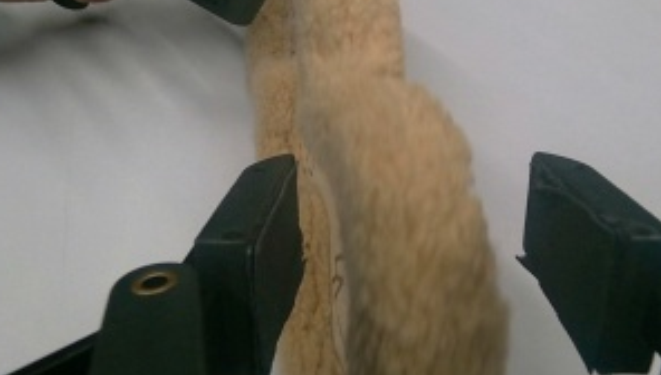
Range to the spot at column 642, row 34? Give it in mm. Answer: It's roughly 308 mm from the lens.
Camera-to-spot at column 173, row 61 range? Give it in mm. Answer: The camera is 312 mm from the spot at column 173, row 61.
How far does the spot at column 461, row 123 lie from the point of view of this shot? Give it in mm. Answer: It's about 272 mm away.
Is the spot at column 610, row 333 set back farther from the camera than the spot at column 436, row 7? (Y/N) Answer: N.
Does the gap between the lens and the spot at column 441, row 81 exceed 510 mm? (Y/N) Answer: N.
The spot at column 554, row 186 is how far from the camera? Give it in mm. Answer: Around 83 mm.
Please estimate how far the spot at column 461, row 123 lies from the spot at column 610, row 333. Give it in mm. Answer: Estimated: 213 mm.
